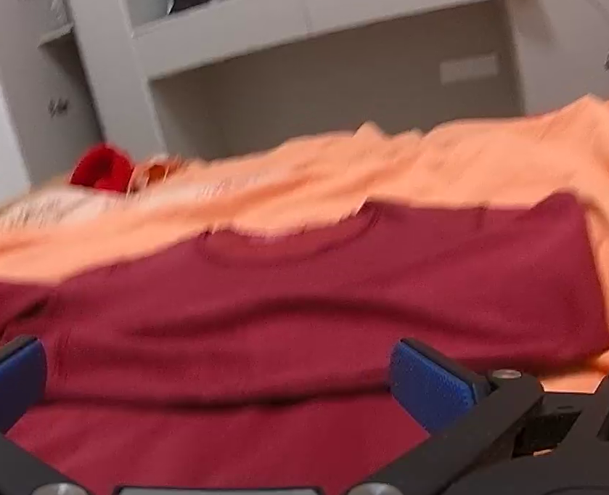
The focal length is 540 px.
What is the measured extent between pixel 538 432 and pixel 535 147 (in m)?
0.516

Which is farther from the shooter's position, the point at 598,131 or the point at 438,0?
the point at 438,0

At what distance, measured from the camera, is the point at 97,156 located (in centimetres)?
137.8

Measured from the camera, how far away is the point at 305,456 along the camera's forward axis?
22.9 cm

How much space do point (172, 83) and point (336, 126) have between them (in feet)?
2.432

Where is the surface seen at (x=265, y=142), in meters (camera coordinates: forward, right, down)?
(2.465, -0.178, -0.486)

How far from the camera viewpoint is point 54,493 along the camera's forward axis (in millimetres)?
56

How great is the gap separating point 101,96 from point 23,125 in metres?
0.374

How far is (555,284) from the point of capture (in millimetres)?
292

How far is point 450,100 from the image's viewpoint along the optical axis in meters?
2.160

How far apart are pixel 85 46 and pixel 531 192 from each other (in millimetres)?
2020

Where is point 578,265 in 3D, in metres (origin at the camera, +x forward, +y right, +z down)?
(0.294, 0.166, 0.013)

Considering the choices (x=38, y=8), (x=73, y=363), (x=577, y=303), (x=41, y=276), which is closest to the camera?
(x=577, y=303)

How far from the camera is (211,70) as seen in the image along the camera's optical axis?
2.377 meters

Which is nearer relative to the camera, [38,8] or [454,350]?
[454,350]

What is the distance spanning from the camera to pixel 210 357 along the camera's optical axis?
1.072 ft

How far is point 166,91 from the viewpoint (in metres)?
2.083

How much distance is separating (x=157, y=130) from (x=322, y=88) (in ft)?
2.471

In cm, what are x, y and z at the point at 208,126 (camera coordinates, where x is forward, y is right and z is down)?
(233.9, -42.3, -54.0)

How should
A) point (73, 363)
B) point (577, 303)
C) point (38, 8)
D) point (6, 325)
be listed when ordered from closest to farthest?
1. point (577, 303)
2. point (73, 363)
3. point (6, 325)
4. point (38, 8)

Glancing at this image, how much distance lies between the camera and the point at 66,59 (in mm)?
2219

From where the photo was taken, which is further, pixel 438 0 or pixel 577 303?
pixel 438 0

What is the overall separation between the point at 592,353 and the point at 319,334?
0.161 m
